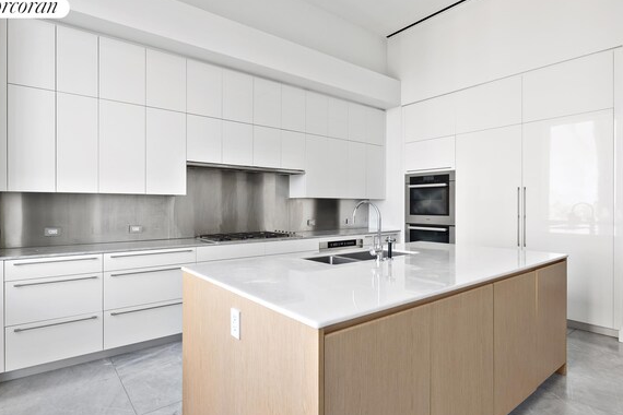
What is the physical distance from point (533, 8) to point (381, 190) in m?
2.59

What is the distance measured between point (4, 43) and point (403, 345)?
3111mm

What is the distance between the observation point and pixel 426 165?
4.71m

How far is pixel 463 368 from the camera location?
159 centimetres

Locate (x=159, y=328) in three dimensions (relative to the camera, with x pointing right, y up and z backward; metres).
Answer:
(-1.23, -0.97, -2.89)

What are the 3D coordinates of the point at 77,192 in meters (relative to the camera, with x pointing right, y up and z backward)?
(-1.86, 0.12, -2.83)

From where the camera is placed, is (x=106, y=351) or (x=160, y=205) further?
(x=160, y=205)

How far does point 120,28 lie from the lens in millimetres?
2774

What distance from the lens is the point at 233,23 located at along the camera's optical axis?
3346 millimetres

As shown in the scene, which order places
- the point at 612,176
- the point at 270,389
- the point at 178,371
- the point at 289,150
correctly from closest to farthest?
the point at 270,389 < the point at 178,371 < the point at 612,176 < the point at 289,150

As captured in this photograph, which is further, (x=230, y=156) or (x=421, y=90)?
(x=421, y=90)

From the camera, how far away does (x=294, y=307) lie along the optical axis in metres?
1.16

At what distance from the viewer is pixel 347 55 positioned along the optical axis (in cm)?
478

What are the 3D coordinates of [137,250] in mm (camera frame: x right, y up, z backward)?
(-1337, -331, -2751)

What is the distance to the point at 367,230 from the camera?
4.91 m

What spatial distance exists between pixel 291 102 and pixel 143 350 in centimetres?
287

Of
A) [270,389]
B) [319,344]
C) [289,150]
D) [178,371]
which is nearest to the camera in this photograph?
[319,344]

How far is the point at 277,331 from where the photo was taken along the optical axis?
47.1 inches

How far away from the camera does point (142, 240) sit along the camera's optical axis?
3.36 metres

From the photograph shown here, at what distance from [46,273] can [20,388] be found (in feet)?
2.37

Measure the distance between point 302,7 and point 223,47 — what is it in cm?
151

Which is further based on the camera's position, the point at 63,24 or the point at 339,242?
the point at 339,242

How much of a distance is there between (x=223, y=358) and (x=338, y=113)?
12.1 ft
